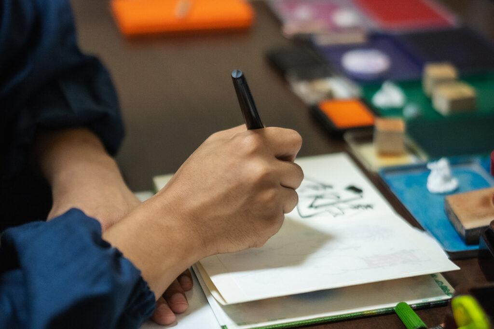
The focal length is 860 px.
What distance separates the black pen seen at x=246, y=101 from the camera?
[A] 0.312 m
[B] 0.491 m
[B] 0.491 m
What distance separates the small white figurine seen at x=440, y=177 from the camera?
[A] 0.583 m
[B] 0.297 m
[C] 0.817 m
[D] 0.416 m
[A] 0.583 m
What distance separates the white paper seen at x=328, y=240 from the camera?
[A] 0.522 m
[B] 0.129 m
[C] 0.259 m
[A] 0.522 m
